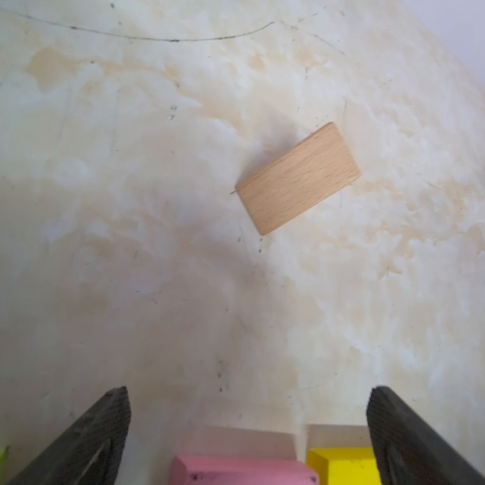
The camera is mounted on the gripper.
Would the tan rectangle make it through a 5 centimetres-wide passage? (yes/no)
yes
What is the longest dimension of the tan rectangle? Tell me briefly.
5.7 centimetres end to end.
